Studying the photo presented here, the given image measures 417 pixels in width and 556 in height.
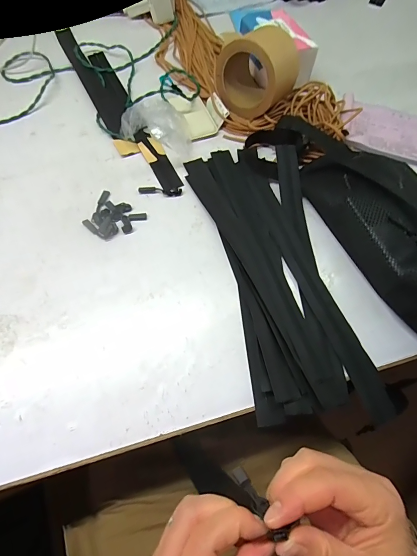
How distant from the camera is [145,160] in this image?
0.485 m

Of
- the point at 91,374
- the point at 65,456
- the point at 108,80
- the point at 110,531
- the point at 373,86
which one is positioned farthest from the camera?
the point at 373,86

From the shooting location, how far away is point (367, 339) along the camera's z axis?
38.2 cm

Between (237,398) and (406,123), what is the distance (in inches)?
20.48

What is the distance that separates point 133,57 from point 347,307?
1.855 feet

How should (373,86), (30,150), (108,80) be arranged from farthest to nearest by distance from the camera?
1. (373,86)
2. (108,80)
3. (30,150)

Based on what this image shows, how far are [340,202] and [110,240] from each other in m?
0.300

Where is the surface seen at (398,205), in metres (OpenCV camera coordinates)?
(0.222, -0.085, 0.378)

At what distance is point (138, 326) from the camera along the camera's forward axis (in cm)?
37.5

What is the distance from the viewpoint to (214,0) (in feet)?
2.230

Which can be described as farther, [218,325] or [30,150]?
[30,150]

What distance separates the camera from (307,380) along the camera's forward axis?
0.348 metres

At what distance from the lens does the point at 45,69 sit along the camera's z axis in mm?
560

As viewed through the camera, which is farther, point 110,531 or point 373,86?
point 373,86

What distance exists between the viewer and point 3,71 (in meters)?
0.553

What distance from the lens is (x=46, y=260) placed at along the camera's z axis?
1.333ft

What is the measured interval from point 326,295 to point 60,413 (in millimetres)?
327

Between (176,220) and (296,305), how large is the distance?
0.194 meters

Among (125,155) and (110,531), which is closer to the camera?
(110,531)

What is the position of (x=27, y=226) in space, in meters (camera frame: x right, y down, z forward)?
(-0.237, -0.067, 0.425)

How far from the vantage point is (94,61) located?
22.98 inches

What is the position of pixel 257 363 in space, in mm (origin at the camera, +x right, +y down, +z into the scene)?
(54, 93, 354)

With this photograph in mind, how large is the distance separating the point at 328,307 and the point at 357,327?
4.0 cm
